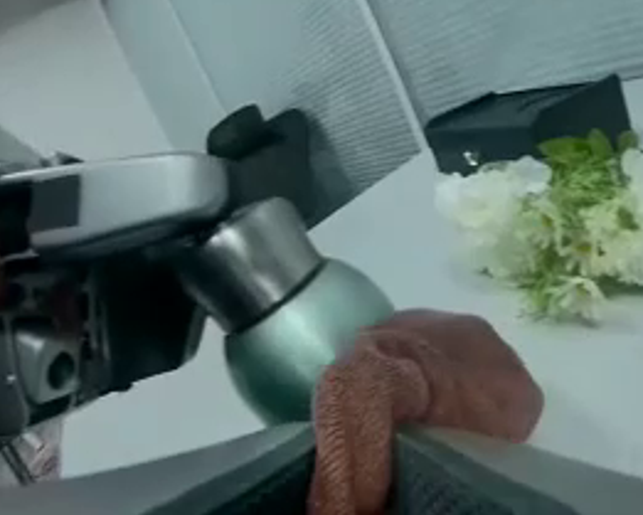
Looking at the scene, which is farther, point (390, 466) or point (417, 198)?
point (417, 198)

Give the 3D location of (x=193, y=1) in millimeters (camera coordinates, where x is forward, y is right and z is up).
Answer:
(1492, -619, 1178)

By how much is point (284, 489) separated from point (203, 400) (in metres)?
0.257

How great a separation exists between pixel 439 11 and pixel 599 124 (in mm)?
663

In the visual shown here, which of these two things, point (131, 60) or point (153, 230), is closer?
point (153, 230)

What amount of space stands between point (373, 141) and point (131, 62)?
88.92 inches

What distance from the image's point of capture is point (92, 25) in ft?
7.767

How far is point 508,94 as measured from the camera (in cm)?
48.2

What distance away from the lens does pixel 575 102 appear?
299 millimetres

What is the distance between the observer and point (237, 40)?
1434mm

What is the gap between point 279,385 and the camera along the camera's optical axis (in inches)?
5.20

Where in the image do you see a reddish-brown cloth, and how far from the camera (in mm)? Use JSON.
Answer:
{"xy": [373, 464], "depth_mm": 94}

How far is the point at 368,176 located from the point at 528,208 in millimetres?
1197

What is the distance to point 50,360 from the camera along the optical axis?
130mm

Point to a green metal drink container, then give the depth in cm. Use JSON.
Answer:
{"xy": [289, 321], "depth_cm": 12.9}

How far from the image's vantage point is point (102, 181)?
118mm

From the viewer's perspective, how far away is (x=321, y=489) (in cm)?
9.0

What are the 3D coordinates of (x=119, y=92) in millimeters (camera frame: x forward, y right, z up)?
(2495, -1527, 1209)

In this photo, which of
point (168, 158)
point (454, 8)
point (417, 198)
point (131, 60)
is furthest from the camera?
point (131, 60)
